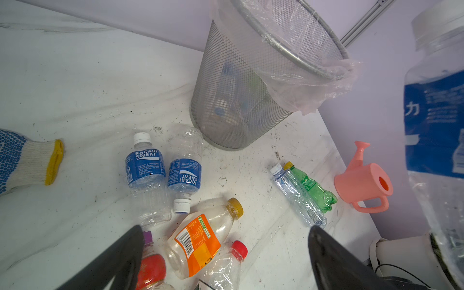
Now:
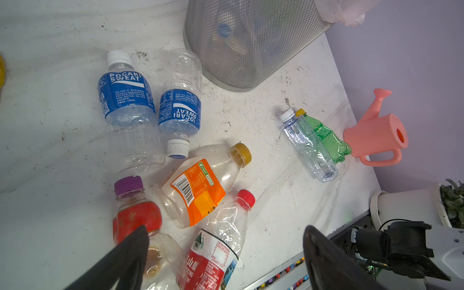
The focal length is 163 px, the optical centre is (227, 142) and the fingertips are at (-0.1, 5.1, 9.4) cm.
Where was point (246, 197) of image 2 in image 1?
[239, 248]
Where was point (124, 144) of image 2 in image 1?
[141, 206]
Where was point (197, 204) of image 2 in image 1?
[196, 255]
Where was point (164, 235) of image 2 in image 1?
[167, 285]
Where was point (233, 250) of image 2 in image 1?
out of view
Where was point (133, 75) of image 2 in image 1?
[151, 152]
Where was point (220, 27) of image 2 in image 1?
[216, 110]
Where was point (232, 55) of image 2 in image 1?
[226, 126]
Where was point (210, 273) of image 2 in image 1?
out of view
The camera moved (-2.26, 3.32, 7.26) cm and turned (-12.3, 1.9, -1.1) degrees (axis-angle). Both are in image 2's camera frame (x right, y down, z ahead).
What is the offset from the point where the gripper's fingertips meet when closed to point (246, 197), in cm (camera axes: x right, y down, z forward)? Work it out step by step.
Match in image 1: (239, 248)
Lens distortion: small
With the camera's turn undone = (239, 248) rotated by (12.3, -1.9, 1.1) degrees = (231, 204)
Disparity in x = 231 - 246 = -15 px
Pixels from centre = 231 - 227 = 4 px
Depth = (focal length · move right - pixels from centre · move ahead) / disparity = (163 · (-2.26) - 4 · 7.26) / (-15) = (-368.38 - 29.04) / (-15) = -397.42 / (-15) = 26.5 cm
Right of the camera ≈ 3.1 cm
Down from the camera ≈ 8.3 cm
Offset = (right, down, depth) - fingertips = (3.1, 8.3, 26.5) - (-0.1, 5.1, 9.4) = (3.2, 3.2, 17.1) cm
Between the fingers? no
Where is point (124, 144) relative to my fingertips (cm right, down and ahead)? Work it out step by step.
Match in image 1: (141, 206)
Lens distortion: small, but non-square pixels can throw off triangulation
Depth by eye ≈ 19.3 cm
Right of the camera = (x - centre x) · depth / focal length = (124 - 227) · 19.3 / 163 = -12.2 cm
Down from the camera = (y - centre y) · depth / focal length = (144 - 142) · 19.3 / 163 = 0.2 cm
Offset = (right, down, depth) - fingertips = (-12.2, 0.2, 19.3) - (-0.1, 5.1, 9.4) = (-12.1, -4.9, 9.9) cm
Between the fingers? no
